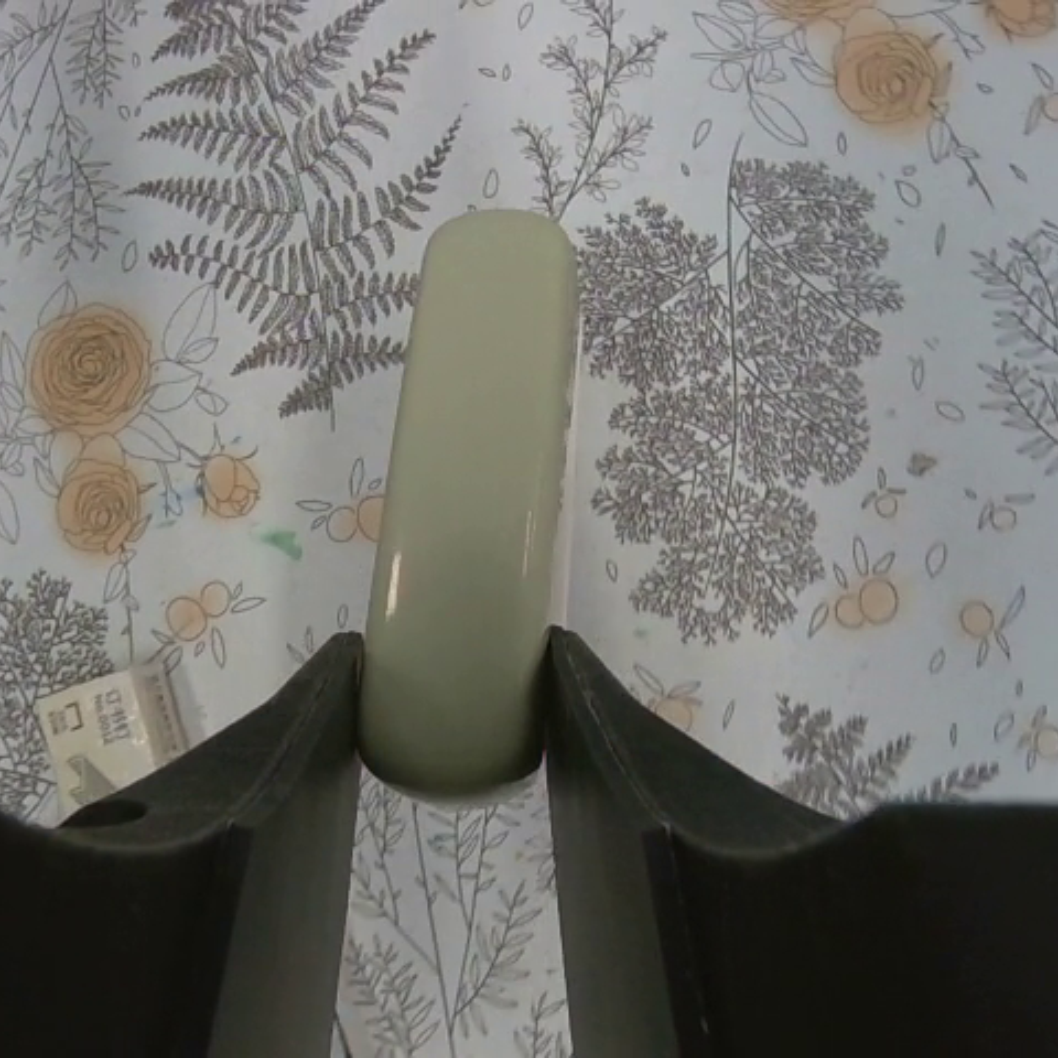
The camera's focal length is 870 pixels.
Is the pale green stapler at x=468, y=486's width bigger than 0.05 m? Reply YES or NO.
NO.
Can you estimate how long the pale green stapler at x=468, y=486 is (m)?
0.10 m.
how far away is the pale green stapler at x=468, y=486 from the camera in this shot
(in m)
0.14 m.
